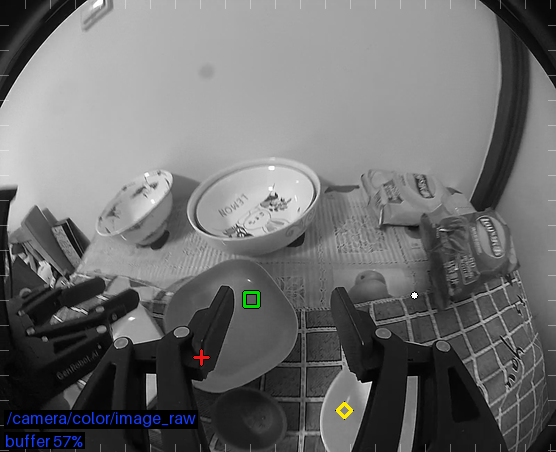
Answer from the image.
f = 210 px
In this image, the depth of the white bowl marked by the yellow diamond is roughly 0.134 m.
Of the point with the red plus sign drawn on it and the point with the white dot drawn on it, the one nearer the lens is the point with the red plus sign drawn on it.
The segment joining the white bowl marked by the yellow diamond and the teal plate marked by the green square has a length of 0.164 m.
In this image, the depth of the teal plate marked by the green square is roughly 0.247 m.
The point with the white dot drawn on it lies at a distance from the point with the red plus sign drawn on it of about 0.255 m.
